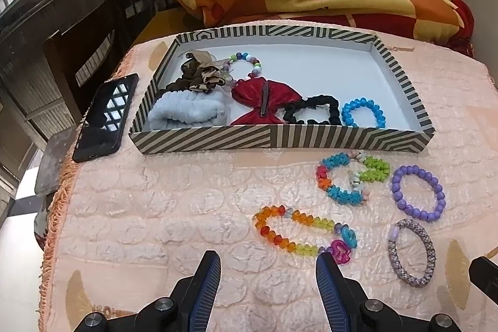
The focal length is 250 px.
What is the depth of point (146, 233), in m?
0.207
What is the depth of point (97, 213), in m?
0.214
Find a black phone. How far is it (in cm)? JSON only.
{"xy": [104, 119], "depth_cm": 26.6}
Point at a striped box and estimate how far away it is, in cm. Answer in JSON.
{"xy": [246, 136], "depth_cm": 22.4}
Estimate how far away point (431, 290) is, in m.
0.178
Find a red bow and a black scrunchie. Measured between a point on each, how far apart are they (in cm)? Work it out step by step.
Red bow: at (262, 94), depth ≈ 25.8 cm
Black scrunchie: at (293, 107), depth ≈ 25.1 cm
Offset across the image ≈ 3.8 cm
Depth offset = 25.8 − 25.1 = 0.7 cm
Distance = √(offset across the image² + depth offset²) = √(3.8² + 0.7²) = 3.9 cm
